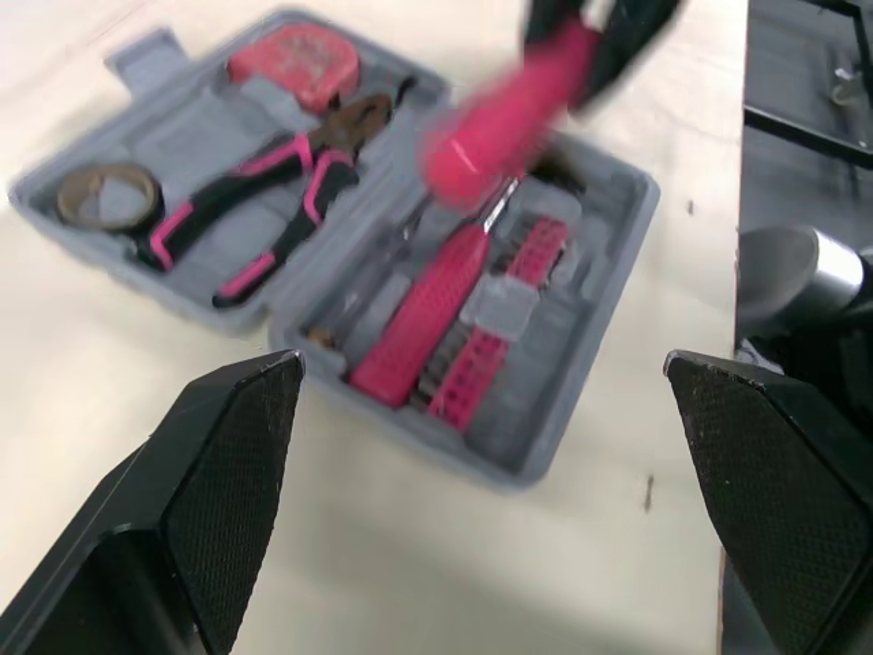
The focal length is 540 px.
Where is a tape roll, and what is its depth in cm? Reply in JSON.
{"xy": [96, 191], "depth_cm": 23.4}
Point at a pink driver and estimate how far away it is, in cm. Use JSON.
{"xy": [428, 306], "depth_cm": 22.1}
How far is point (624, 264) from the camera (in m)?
0.259
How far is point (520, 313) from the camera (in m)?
0.228
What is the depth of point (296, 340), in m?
0.206
